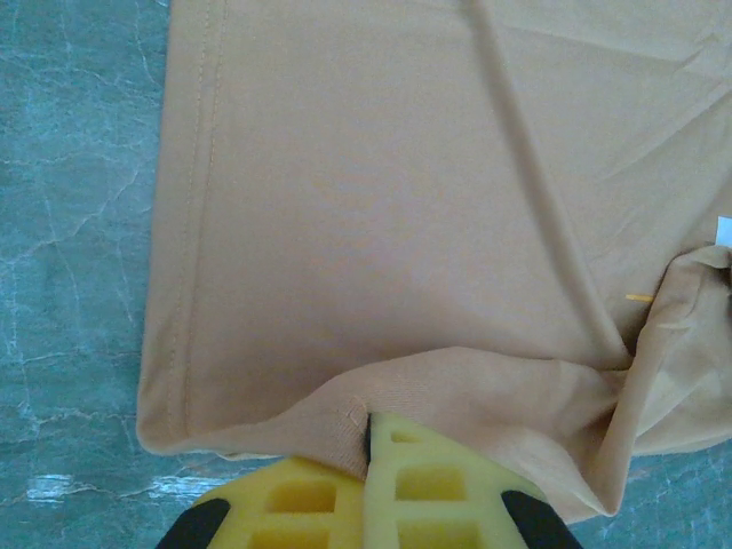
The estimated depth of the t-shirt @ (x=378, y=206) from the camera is 18.6 cm.
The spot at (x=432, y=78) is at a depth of 19.0 cm.
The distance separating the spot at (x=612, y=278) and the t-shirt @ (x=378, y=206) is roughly 13.3 cm.
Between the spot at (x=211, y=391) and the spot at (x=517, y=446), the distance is 11.9 cm.
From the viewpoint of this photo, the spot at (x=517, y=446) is 17.5 cm away.
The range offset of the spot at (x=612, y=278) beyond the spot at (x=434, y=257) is 3.3 cm.
